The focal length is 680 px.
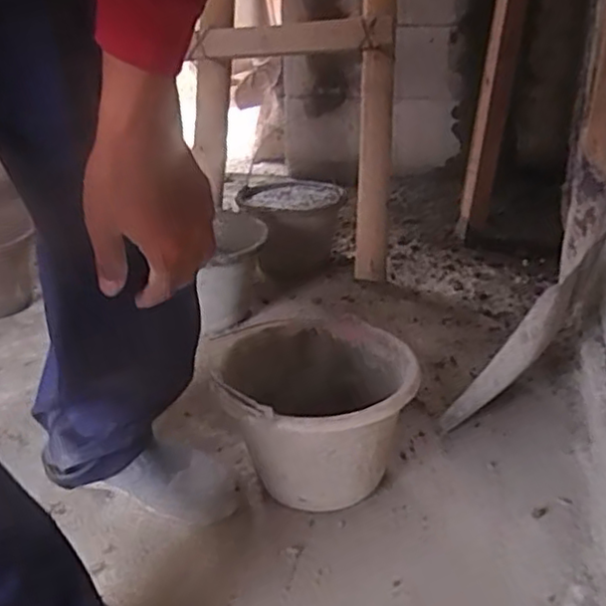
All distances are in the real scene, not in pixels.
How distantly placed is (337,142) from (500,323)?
3.506ft

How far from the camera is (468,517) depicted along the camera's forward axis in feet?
2.614

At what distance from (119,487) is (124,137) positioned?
489 millimetres

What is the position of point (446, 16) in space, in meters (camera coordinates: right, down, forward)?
(0.396, -0.793, 1.884)

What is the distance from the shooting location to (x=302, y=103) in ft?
7.026

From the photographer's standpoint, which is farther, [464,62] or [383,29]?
[464,62]

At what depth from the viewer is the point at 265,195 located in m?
1.479

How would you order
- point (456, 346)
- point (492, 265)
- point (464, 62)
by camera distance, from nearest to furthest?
1. point (456, 346)
2. point (492, 265)
3. point (464, 62)

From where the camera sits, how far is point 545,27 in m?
1.859

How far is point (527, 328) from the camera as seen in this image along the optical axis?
2.591ft

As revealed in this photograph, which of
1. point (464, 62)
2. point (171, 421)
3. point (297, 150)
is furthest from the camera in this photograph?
point (297, 150)

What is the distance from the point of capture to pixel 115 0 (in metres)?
0.437

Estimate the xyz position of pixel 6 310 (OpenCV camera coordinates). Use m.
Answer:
(-0.573, 0.015, 1.300)

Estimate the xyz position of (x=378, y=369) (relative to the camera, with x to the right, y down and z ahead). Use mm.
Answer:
(96, 85, 867)

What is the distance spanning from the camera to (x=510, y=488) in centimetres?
84.2

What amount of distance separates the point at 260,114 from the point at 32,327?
4.073ft

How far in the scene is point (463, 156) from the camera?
1945mm

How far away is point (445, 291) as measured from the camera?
4.498 ft

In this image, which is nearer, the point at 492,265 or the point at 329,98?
the point at 492,265

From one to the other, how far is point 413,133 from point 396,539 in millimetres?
1461

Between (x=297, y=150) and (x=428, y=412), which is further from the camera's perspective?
(x=297, y=150)

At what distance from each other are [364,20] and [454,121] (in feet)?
2.460

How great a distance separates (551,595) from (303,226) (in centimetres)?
91.1
